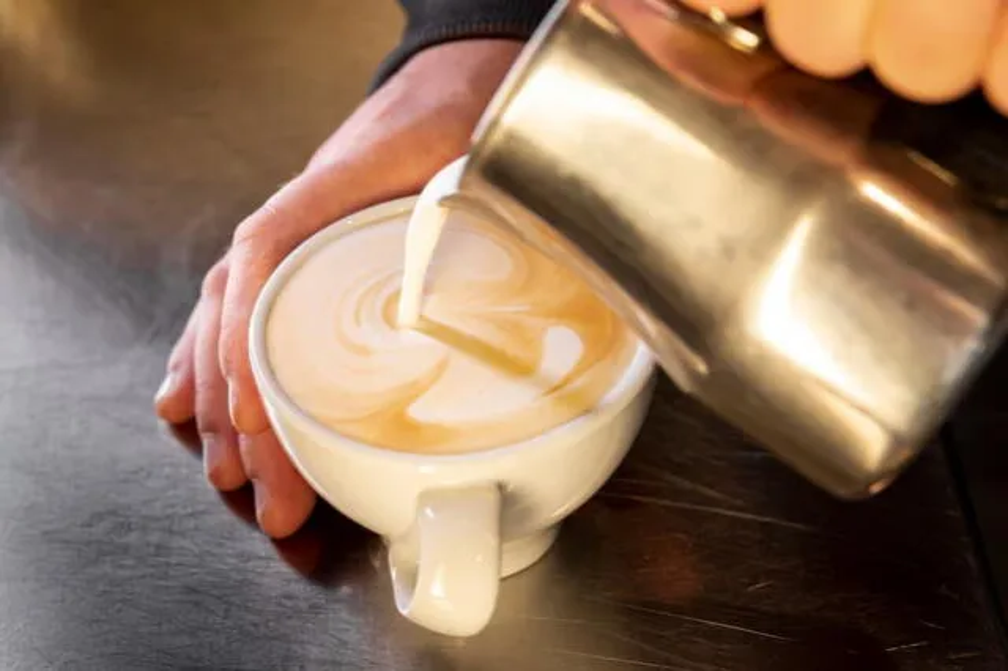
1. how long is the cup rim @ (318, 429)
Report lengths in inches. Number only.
3.9
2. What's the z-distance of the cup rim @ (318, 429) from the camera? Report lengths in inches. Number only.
18.9
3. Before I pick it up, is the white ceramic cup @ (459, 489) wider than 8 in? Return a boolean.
False
